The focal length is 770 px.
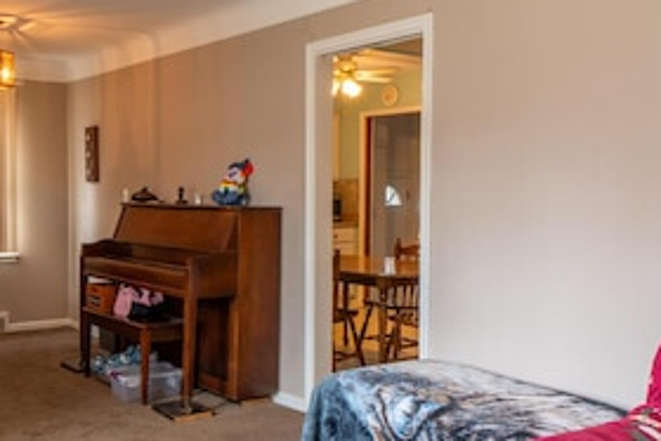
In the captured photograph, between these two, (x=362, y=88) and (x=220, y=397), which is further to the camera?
(x=362, y=88)

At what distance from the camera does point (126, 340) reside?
5397 millimetres

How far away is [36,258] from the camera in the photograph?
21.4 ft

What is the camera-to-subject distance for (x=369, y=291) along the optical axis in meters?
5.90

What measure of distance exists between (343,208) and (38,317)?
3008mm

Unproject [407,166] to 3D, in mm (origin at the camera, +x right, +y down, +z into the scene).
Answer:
(687, -516, 7488)

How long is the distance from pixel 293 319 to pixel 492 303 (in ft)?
4.49

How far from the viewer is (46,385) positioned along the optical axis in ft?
15.2

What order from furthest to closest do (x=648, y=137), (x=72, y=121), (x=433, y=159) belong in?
1. (x=72, y=121)
2. (x=433, y=159)
3. (x=648, y=137)

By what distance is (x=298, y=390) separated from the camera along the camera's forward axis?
4520 millimetres

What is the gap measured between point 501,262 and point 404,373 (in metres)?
0.66

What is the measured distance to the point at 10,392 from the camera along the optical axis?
443 cm

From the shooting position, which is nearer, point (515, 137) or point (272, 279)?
point (515, 137)

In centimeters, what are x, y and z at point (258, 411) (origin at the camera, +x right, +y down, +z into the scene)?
(-43, 109, 437)

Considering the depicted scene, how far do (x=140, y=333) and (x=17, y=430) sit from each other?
0.89m

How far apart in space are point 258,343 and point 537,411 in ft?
6.59

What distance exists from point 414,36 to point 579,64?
942 millimetres

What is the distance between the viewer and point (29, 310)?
21.3ft

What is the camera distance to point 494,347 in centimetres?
356

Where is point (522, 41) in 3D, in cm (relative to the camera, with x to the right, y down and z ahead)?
(79, -76, 341)

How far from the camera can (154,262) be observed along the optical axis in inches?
181

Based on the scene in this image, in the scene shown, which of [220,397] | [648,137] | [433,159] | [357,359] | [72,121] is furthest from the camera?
[72,121]

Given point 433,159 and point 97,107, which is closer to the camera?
point 433,159
